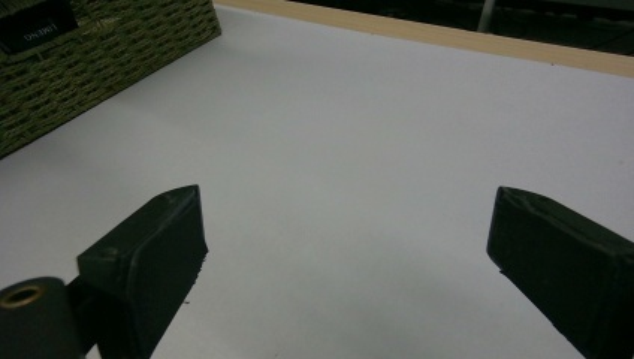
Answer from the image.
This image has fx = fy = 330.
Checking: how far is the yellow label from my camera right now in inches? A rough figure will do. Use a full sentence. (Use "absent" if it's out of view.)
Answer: absent
